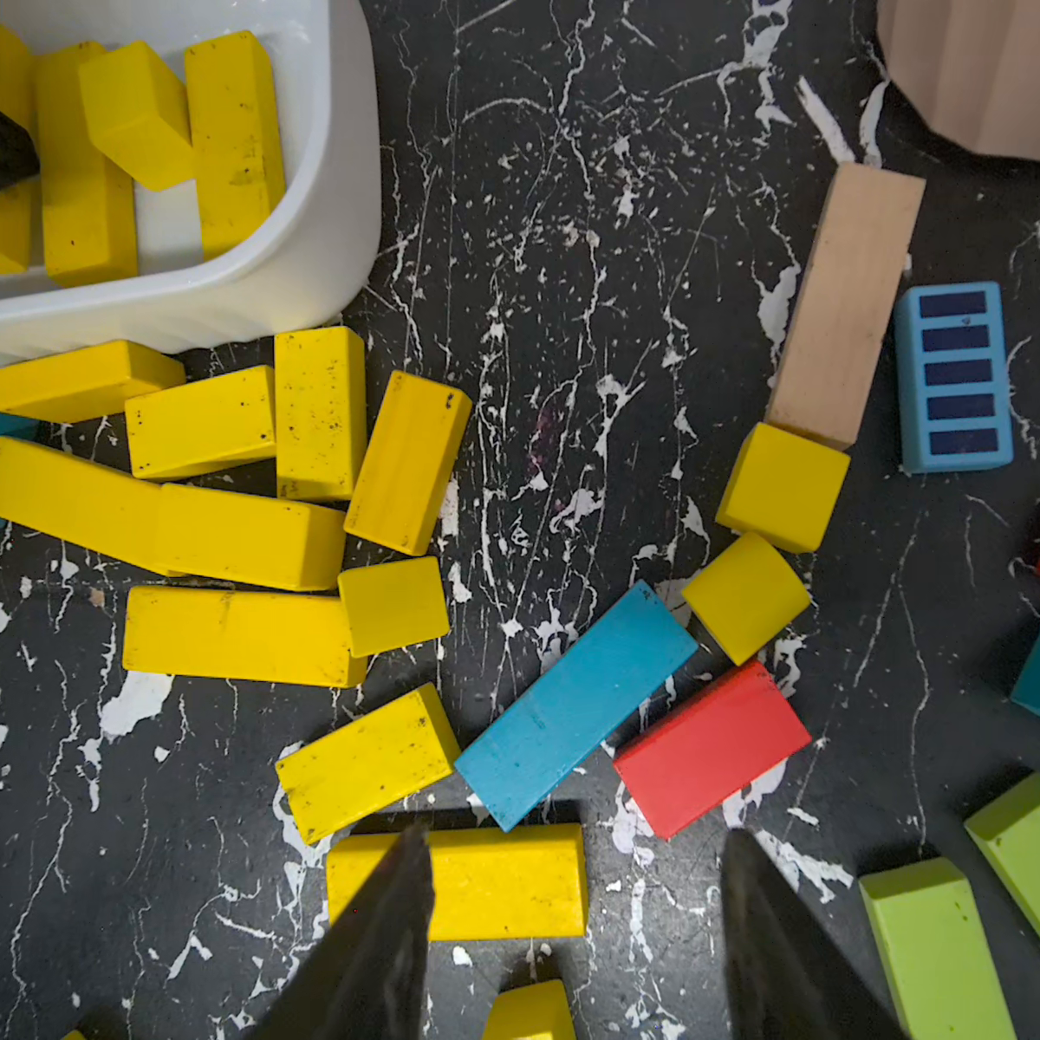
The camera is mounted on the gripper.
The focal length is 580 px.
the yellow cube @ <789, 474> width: 3.3 cm.
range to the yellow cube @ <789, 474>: 18.2 cm.
